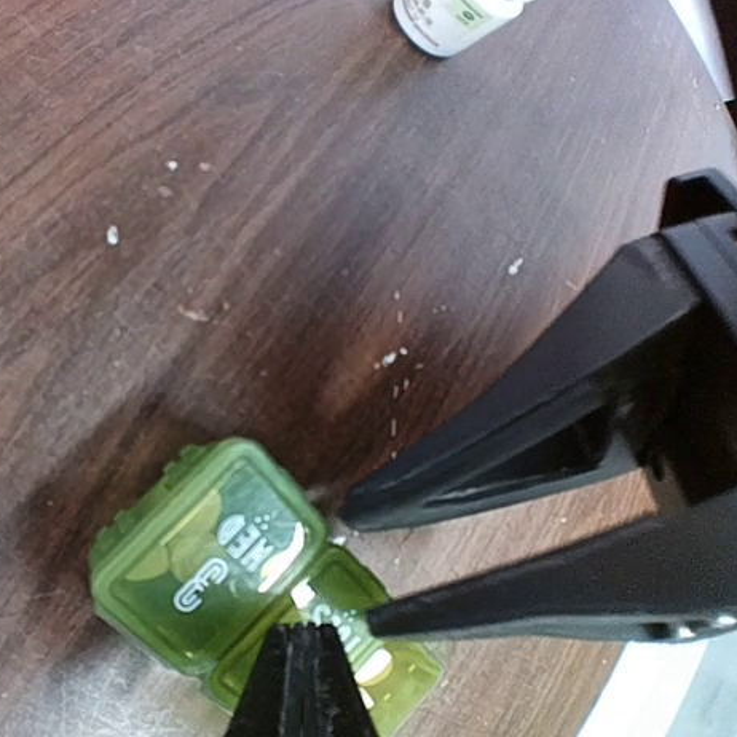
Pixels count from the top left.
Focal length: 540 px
Q1. How would the gripper need to translate, in its own coordinates, for its tips to touch the lid at column 189, row 565?
A1. left 2 cm, up 2 cm, forward 0 cm

Q2. The small white bottle left of the gripper? Return a boolean.
A2. false

Q3. What is the up/down distance the TCP must travel in the tool frame to align with the small white bottle?
A3. up 13 cm

Q4. How far to go forward till I'm level with the small white bottle?
A4. roughly 10 cm

